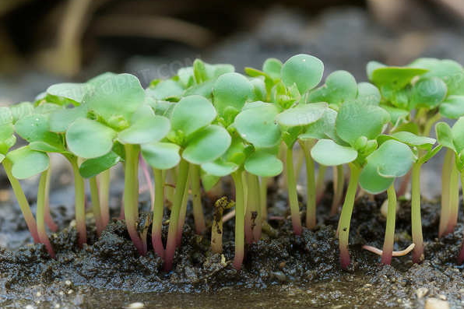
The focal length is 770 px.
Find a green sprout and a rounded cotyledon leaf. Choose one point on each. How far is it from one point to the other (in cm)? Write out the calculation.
Green sprout: at (463, 163), depth ≈ 21.2 cm
Rounded cotyledon leaf: at (116, 99), depth ≈ 20.1 cm
Offset in the image plane ≈ 9.5 cm
Depth offset = 21.2 - 20.1 = 1.1 cm
Straight-line distance = √(offset in the image plane² + depth offset²) = √(9.5² + 1.1²) = 9.6 cm
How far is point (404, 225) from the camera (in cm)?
24.8
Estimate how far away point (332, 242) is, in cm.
22.5
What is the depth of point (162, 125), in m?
0.190
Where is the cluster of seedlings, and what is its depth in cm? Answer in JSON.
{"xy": [251, 144], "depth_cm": 20.2}
